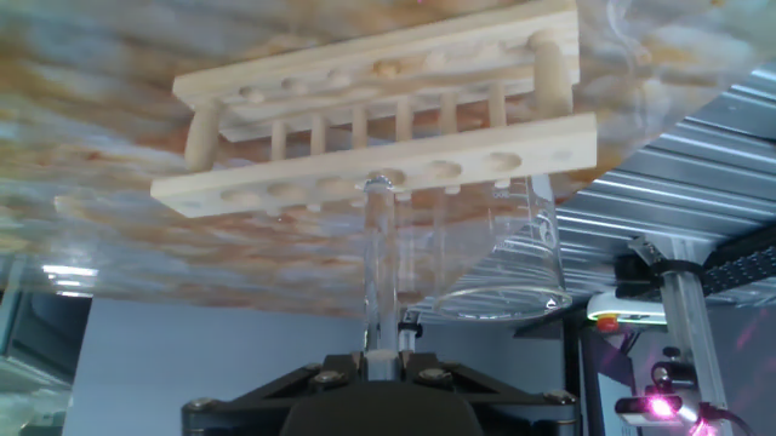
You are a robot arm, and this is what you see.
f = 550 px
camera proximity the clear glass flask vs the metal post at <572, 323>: clear glass flask
